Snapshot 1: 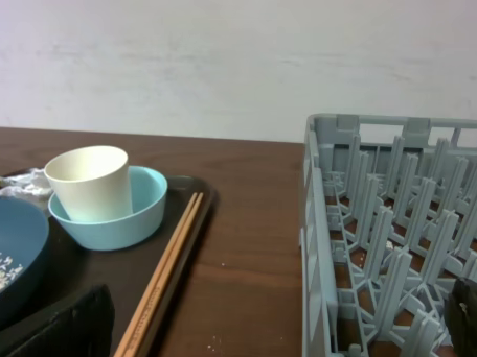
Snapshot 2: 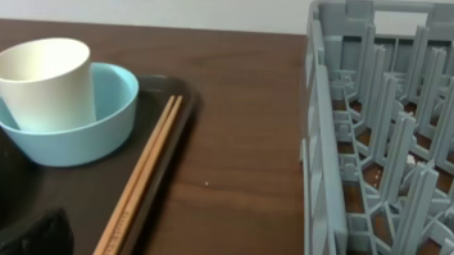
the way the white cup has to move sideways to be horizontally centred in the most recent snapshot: right.
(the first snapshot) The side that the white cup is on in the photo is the left.
